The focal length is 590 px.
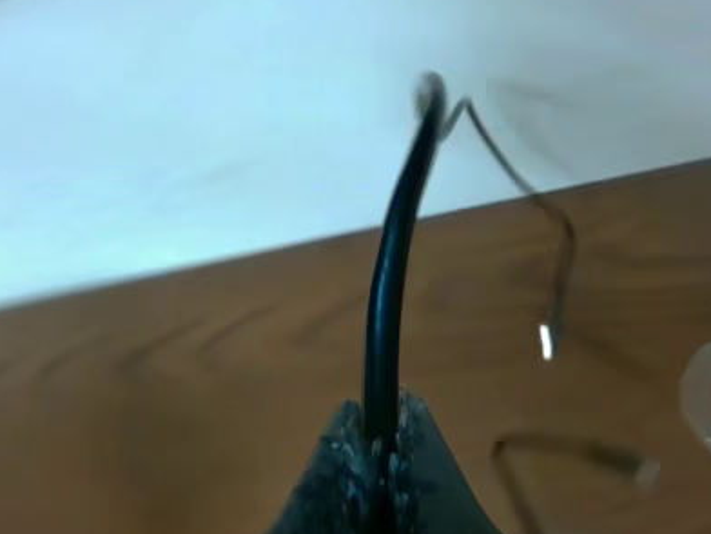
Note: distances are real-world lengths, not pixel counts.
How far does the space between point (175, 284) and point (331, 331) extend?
0.199 metres

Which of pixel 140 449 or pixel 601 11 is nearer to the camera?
pixel 601 11

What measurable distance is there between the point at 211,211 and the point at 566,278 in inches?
13.48

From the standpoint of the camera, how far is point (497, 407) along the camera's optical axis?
1.685 ft

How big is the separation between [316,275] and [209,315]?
12.4 centimetres

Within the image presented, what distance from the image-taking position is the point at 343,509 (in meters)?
0.065

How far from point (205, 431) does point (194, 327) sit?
111 millimetres

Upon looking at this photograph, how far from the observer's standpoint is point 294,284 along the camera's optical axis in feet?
2.035

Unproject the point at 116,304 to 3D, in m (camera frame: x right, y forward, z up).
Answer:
(-0.271, 0.674, -0.042)

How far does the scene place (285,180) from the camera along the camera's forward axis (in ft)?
1.750

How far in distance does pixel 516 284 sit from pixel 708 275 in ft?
0.539

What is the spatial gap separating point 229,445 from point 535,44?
44.0 centimetres

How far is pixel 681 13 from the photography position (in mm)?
391

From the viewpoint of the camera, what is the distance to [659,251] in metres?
0.528

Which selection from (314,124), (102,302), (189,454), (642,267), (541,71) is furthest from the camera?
(102,302)

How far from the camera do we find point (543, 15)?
1.265 feet

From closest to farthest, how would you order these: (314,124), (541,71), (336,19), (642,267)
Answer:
1. (336,19)
2. (541,71)
3. (314,124)
4. (642,267)

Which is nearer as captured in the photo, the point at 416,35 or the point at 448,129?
the point at 416,35

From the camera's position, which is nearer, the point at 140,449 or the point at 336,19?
the point at 336,19

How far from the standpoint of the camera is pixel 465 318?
0.554m

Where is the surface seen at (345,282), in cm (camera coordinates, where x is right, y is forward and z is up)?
(-1.0, 60.5, -1.5)

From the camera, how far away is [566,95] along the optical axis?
458 mm

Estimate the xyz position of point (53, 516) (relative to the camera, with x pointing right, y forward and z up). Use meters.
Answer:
(-0.296, 0.588, -0.244)
